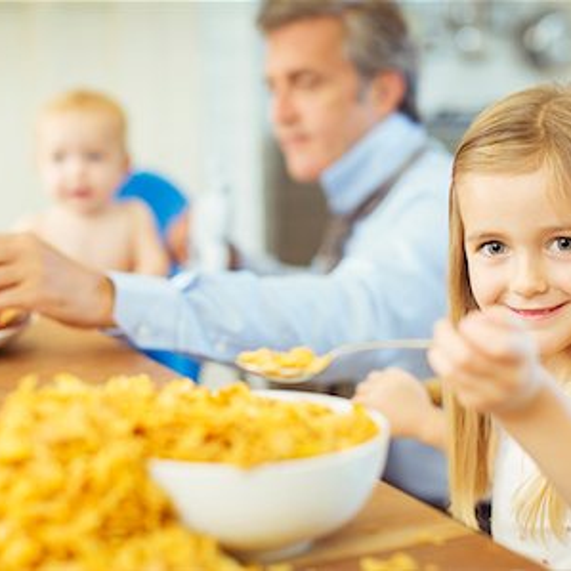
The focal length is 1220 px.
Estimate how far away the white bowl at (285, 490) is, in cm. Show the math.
Endpoints: (196, 532), (375, 411)
Actual span ≈ 13.7 cm
Span in pixels = √((375 − 196)² + (532 − 411)²) = 216 px
Depth = focal length × actual span ÷ span in pixels = 1220 × 13.7 ÷ 216 = 77.4 cm
